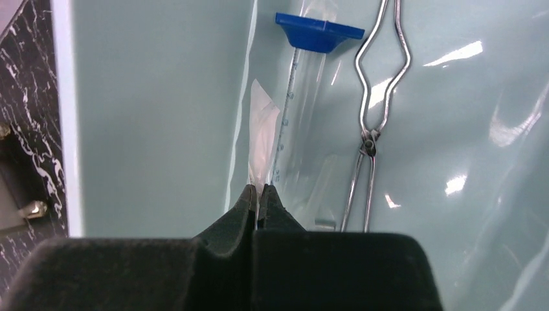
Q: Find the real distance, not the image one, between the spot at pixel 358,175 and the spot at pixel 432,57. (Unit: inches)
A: Approximately 3.5 in
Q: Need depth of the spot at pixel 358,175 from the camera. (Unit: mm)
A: Approximately 207 mm
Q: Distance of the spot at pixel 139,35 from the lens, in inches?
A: Approximately 4.5 in
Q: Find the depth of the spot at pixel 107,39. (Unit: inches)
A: Approximately 4.0 in
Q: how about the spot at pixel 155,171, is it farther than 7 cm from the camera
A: Yes
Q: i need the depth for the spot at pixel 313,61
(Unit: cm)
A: Approximately 20.2 cm
